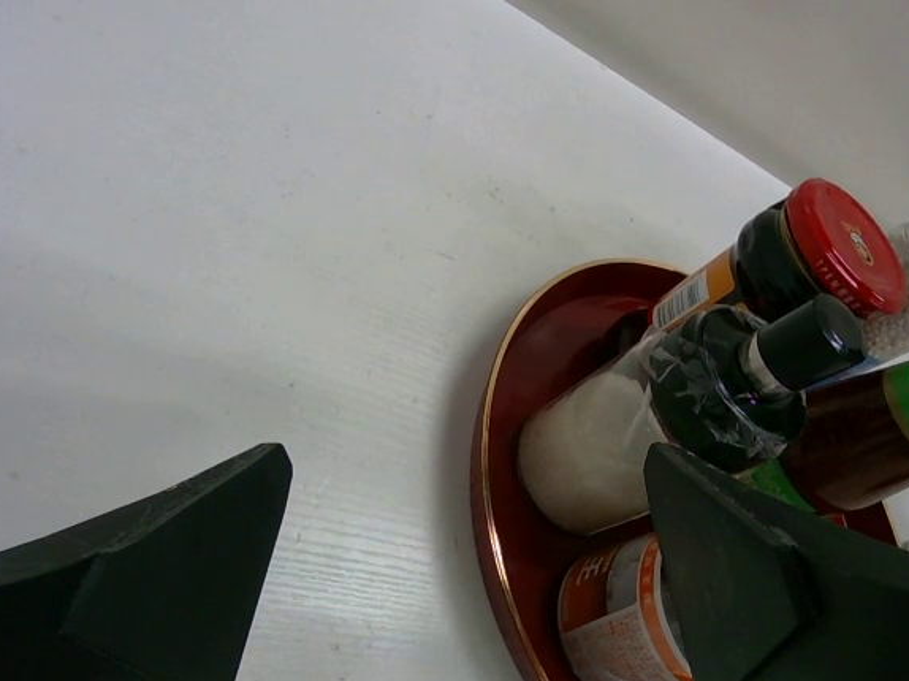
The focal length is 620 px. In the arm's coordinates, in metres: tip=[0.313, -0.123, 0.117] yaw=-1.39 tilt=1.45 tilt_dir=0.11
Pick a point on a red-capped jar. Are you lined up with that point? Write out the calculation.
Red-capped jar: pixel (814, 244)
Going straight down, the gripper lands at: (323, 560)
Error right in the picture ≈ 0.131 m
Error up in the picture ≈ 0.106 m
Picture right, in the arm's axes = (cos(yaw), sin(yaw)) = (cos(-1.39), sin(-1.39)) = (0.180, -0.984)
Picture up, in the arm's axes = (-sin(yaw), cos(yaw)) = (0.984, 0.180)
Move = error right × picture right + error up × picture up = 0.131 × (0.180, -0.984) + 0.106 × (0.984, 0.180) = (0.128, -0.110) m
Target = tip + move = (0.313, -0.123) + (0.128, -0.110) = (0.441, -0.233) m
Distance to move = √(0.128² + (-0.110)²) = 0.169 m
Lined up (within 0.02 m)? 0.169 ≥ 0.02, so no
